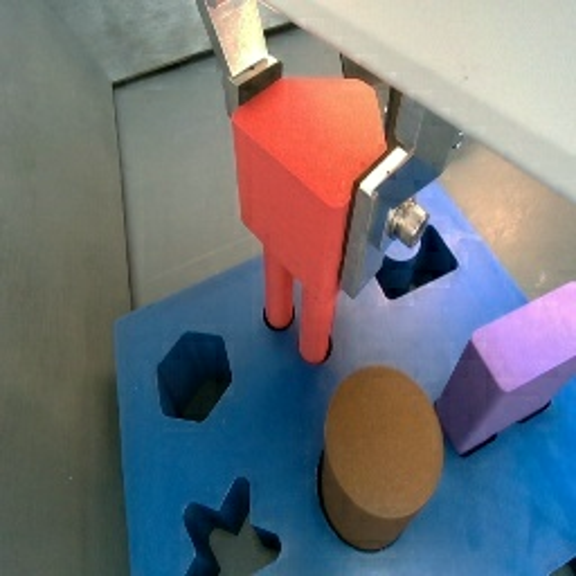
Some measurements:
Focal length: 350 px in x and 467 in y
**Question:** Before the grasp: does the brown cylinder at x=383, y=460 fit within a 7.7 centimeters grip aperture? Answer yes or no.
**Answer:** yes

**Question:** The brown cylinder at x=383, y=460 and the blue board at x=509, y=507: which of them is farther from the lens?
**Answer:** the blue board

